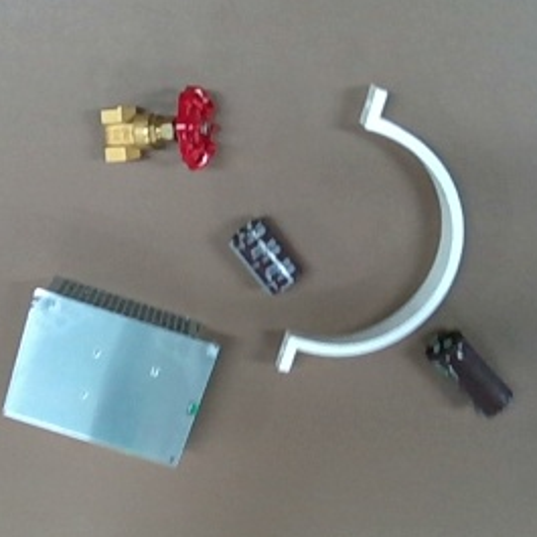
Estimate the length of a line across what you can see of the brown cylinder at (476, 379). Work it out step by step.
Physical size ≈ 6.9 cm
Endpoints: (434, 335), (504, 408)
Apparent size = √((504 - 434)² + (408 - 335)²) = 101 px
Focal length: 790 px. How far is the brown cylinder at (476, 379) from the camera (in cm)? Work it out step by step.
Depth = focal length × physical size / apparent size = 790 × 6.9 / 101 = 54.0 cm
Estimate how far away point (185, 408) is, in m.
0.547
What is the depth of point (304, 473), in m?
0.598
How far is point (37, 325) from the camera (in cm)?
53.5
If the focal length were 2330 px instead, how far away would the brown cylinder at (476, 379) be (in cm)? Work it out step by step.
Depth = focal length × physical size / apparent size = 2330 × 6.9 / 101 = 159.2 cm
